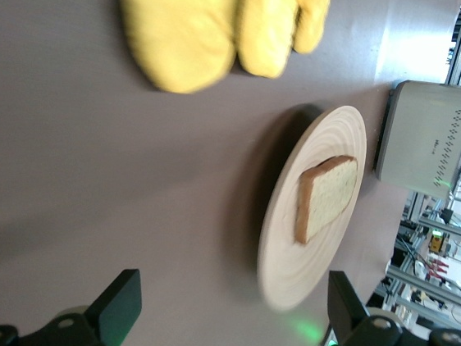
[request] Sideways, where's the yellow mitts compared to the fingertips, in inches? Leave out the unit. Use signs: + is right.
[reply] -0.5
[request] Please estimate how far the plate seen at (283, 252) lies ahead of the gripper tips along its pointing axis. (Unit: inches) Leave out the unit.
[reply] 10.2
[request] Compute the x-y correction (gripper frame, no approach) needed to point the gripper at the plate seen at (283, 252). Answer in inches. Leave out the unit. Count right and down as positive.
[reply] [+1.9, +2.9]
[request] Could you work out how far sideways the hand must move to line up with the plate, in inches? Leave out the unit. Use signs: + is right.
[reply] +1.9
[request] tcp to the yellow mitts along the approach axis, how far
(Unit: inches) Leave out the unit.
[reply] 3.6
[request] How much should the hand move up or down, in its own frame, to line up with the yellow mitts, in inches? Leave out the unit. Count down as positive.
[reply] -6.7
